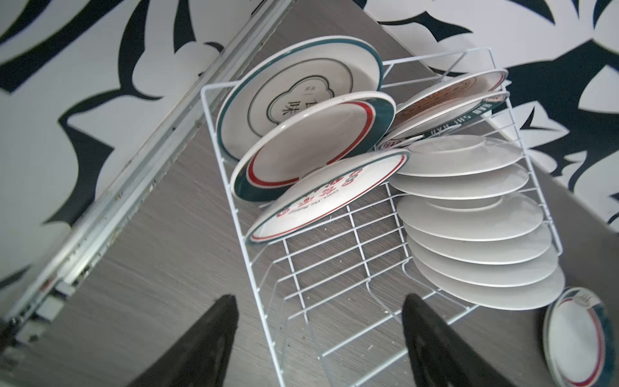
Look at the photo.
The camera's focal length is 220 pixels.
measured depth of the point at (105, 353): 264 millimeters
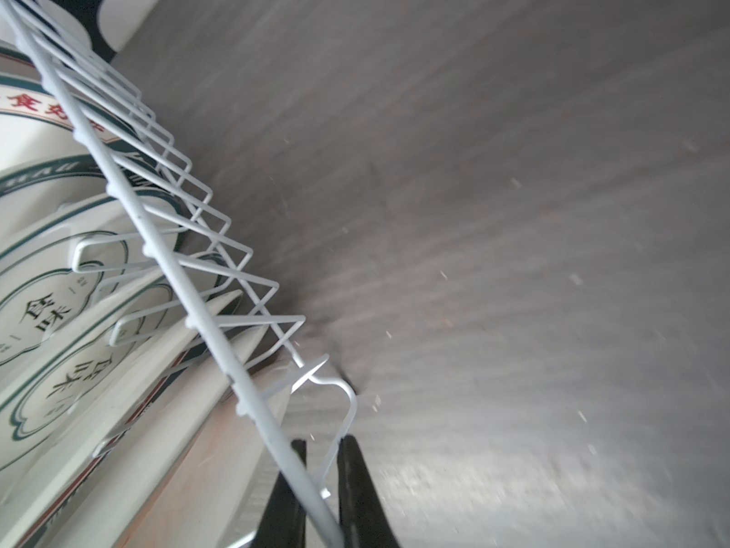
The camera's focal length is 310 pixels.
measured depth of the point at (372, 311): 179 millimeters
